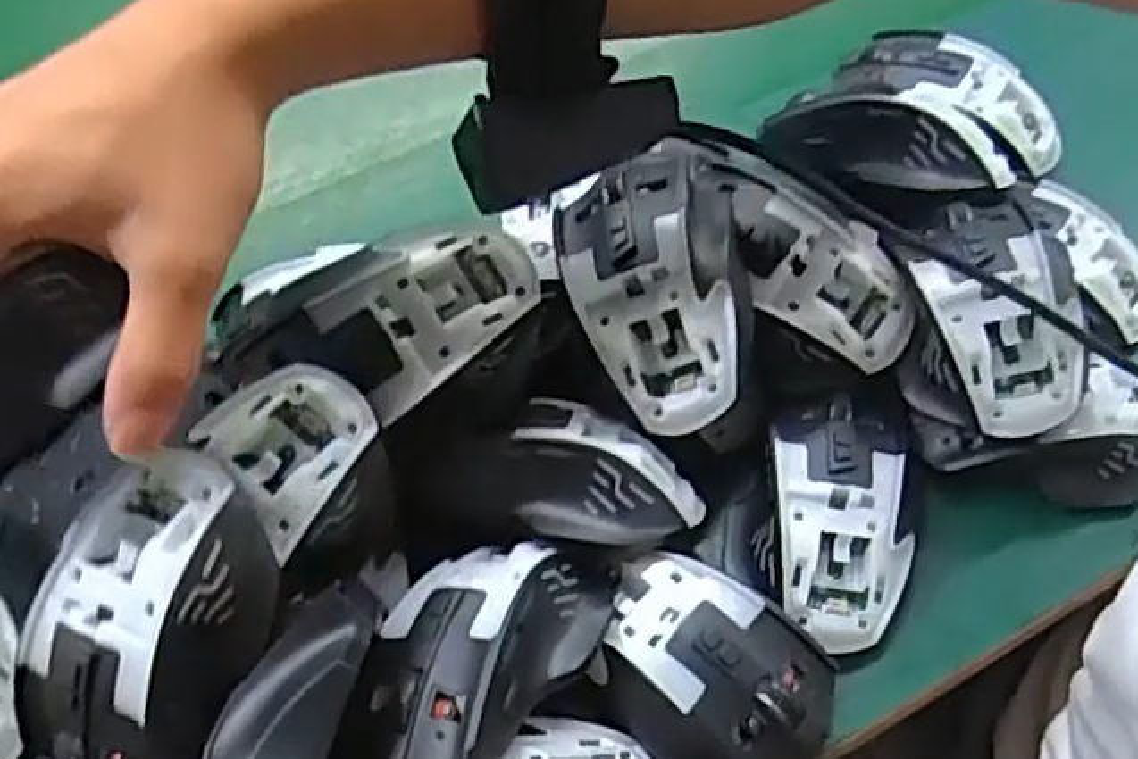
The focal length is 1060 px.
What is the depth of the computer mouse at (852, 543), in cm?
42.5
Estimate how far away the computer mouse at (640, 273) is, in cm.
42.0
